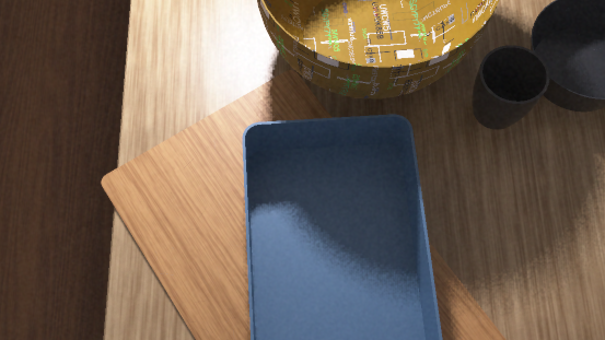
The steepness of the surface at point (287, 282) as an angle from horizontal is 0 degrees.
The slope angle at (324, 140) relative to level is 90 degrees.
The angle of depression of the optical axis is 65 degrees.
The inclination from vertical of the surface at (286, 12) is 37 degrees.
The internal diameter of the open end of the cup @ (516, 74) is 5.9 centimeters.
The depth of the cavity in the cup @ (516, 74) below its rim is 6.3 centimeters.
